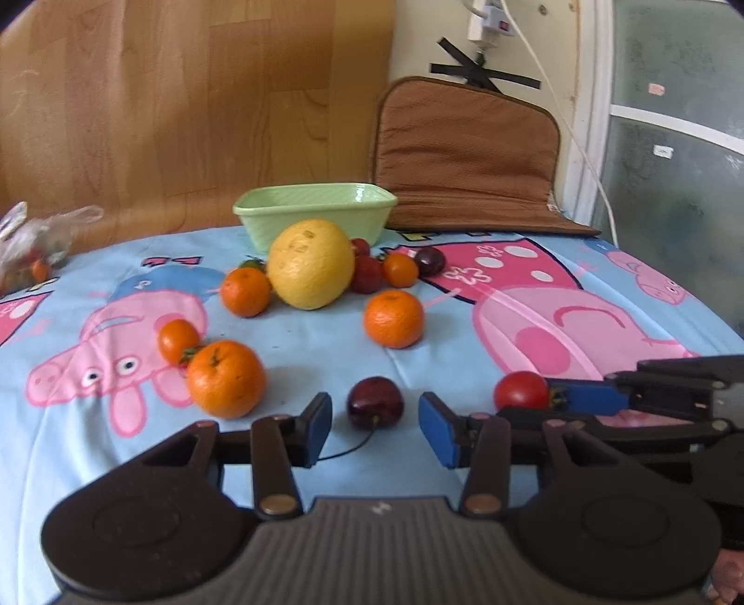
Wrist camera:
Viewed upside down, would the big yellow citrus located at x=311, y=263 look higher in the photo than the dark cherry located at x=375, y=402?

no

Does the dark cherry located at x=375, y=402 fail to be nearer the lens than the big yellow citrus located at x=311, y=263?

no

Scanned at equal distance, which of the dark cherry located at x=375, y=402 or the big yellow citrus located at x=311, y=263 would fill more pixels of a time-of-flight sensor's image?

the big yellow citrus

